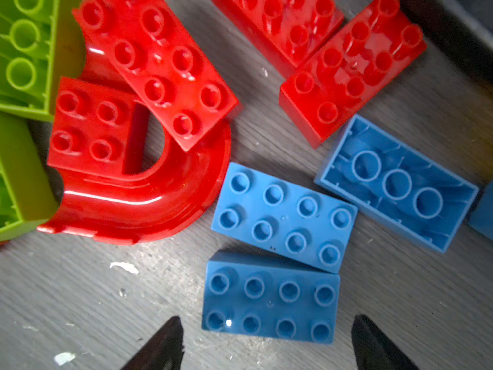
From the camera's view, can you rule out the lime green lego at 33,39 being to the right of the blue rectangular studded plastic brick at 275,215?
Answer:
yes
Tearing strips off a print of this image starting at its top, which of the lime green lego at 33,39 or the blue rectangular studded plastic brick at 275,215 is torn away first?
Answer:
the lime green lego
If the lime green lego at 33,39 were shoved to the right across the picture, would it head toward the middle or the edge?
Answer:
the middle
